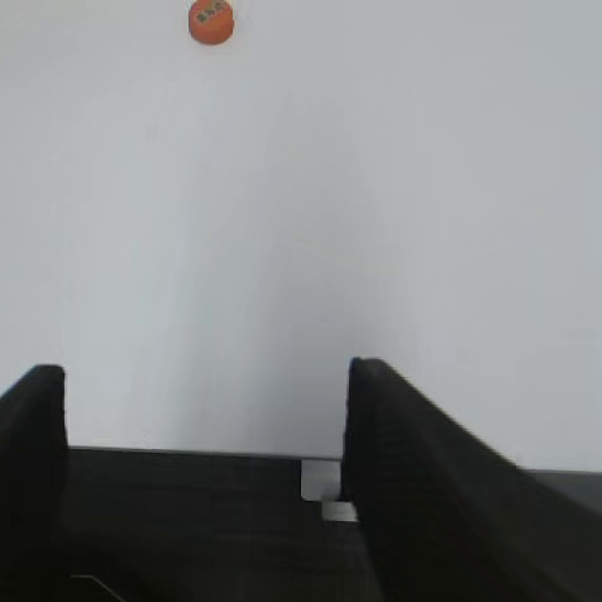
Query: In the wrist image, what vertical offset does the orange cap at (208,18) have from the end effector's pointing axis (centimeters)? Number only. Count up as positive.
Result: 6.1
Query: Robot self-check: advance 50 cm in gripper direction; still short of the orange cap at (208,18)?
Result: no
